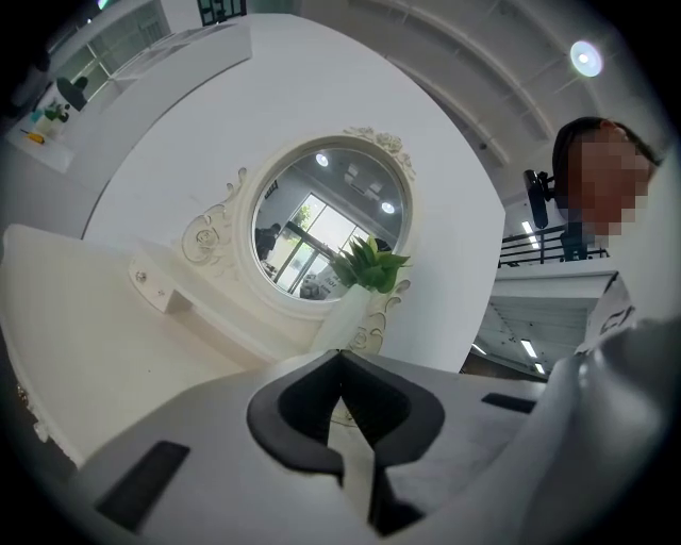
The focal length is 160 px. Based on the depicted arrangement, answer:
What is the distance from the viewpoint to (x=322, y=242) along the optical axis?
0.464m

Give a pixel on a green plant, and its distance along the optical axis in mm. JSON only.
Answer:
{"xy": [366, 266], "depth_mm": 340}

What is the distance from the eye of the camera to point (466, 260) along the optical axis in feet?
1.908

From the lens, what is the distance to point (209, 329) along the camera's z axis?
0.351 meters

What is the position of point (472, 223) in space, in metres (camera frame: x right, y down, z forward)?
(0.615, -0.232, 0.607)

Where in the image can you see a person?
[596,180]

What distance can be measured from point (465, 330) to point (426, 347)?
24.0 centimetres

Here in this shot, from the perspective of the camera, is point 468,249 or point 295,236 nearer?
point 295,236

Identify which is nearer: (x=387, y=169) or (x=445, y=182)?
(x=387, y=169)

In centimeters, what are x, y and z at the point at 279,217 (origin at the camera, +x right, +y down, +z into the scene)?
(-17.9, -16.0, 43.6)

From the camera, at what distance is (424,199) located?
53.1 cm

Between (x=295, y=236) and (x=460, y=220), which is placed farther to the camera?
(x=460, y=220)

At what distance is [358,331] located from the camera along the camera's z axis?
42.2 centimetres

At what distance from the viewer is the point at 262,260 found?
1.373ft

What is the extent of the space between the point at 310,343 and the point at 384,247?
0.368 m

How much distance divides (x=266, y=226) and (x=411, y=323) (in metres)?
0.546

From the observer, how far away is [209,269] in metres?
0.370

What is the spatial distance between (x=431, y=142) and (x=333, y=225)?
0.664 m

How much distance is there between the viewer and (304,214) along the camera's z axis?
0.455 metres
